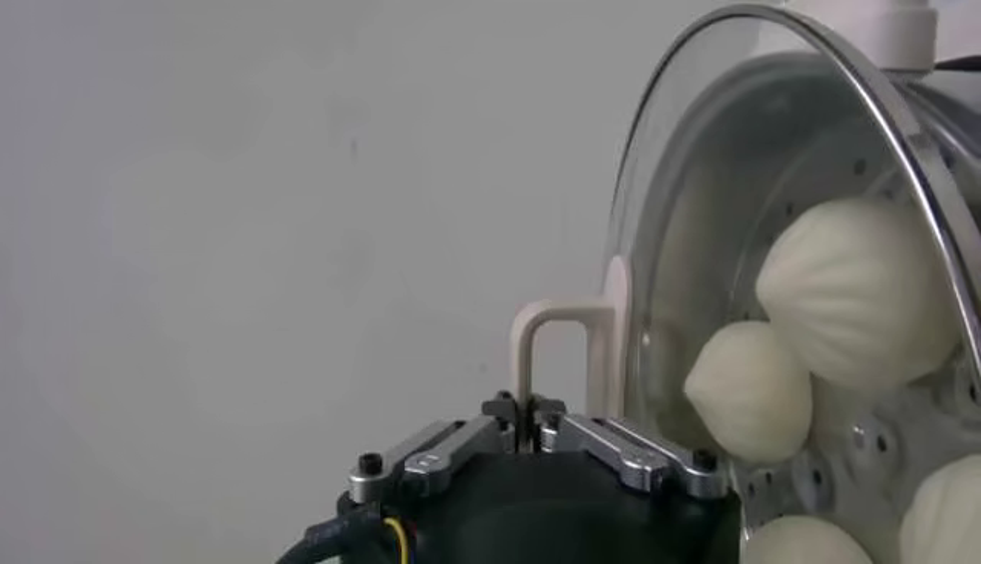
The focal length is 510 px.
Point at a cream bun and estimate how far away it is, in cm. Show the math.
Location: (859, 290)
Edge pixels: (813, 207), (902, 385)
Size in the image = sqrt((902 - 813)**2 + (385 - 207)**2) = 199 px
Actual size ~ 7.6 cm
Distance from the camera = focal length * actual size / size in the image = 510 * 7.6 / 199 = 19.5 cm
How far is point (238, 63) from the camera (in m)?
0.510
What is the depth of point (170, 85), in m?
0.514
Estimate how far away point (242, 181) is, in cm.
51.5
